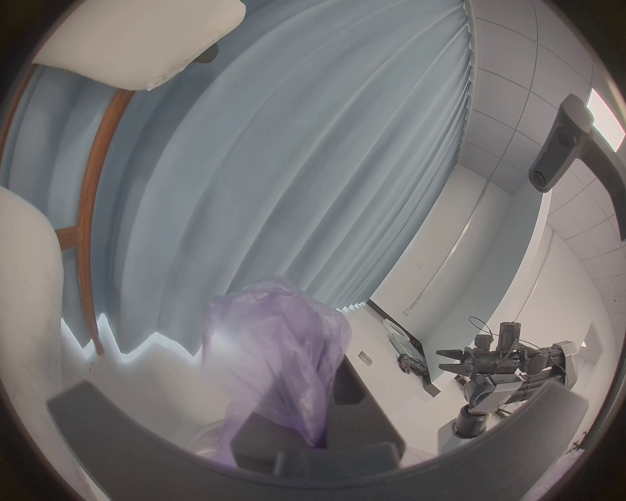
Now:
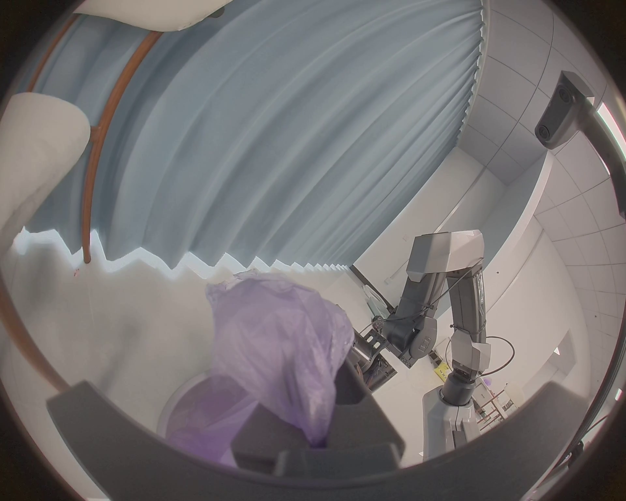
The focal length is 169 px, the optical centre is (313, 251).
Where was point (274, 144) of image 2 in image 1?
[294, 214]
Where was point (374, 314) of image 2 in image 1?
[398, 352]
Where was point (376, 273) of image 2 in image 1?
[394, 305]
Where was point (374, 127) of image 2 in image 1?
[390, 171]
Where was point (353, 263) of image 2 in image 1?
[370, 297]
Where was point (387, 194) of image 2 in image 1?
[400, 229]
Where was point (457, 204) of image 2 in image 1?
[467, 223]
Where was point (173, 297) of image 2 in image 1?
[199, 384]
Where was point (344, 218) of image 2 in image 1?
[362, 262]
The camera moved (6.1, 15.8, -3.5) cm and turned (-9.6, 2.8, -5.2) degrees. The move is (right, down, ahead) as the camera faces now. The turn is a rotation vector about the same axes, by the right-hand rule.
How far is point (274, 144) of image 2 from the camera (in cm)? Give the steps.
Match in image 1: (294, 214)
Lens distortion: too large to triangulate
Depth by eye ≈ 48.5 cm
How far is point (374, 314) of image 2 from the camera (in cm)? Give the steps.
Match in image 1: (398, 352)
Lens distortion: too large to triangulate
Depth by eye ≈ 166.6 cm
